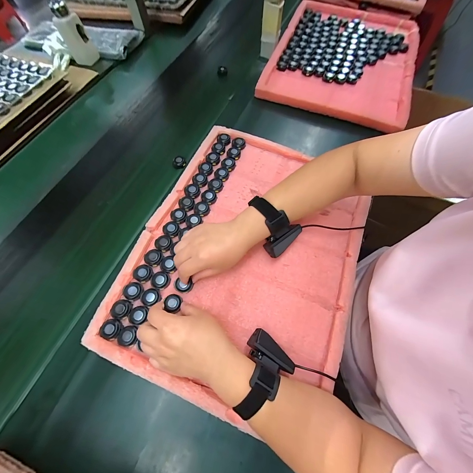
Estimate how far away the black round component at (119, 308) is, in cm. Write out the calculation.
Opposite edges: (125, 299), (116, 319)
Real size ≈ 3.4 cm
Size in pixels = √((125 − 116)² + (319 − 299)²) = 22 px
Focal length ≈ 220 px
Depth = focal length × real size ÷ size in pixels = 220 × 3.4 ÷ 22 = 34.0 cm
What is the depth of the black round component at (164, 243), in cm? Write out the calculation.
Opposite edges: (154, 243), (172, 243)
Real size ≈ 3.2 cm
Size in pixels = 172 − 154 = 18 px
Depth = focal length × real size ÷ size in pixels = 220 × 3.2 ÷ 18 = 39.1 cm
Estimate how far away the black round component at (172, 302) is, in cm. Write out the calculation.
Opposite edges: (172, 294), (172, 313)
Real size ≈ 3.2 cm
Size in pixels = 313 − 294 = 19 px
Depth = focal length × real size ÷ size in pixels = 220 × 3.2 ÷ 19 = 37.1 cm
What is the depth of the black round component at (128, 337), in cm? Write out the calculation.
Opposite edges: (127, 326), (127, 346)
Real size ≈ 3.1 cm
Size in pixels = 346 − 326 = 20 px
Depth = focal length × real size ÷ size in pixels = 220 × 3.1 ÷ 20 = 34.1 cm
